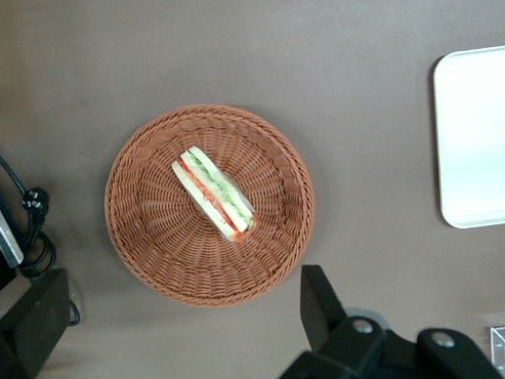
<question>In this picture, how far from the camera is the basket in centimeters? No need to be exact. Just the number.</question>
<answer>60</answer>
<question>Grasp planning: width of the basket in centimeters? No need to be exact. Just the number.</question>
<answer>29</answer>
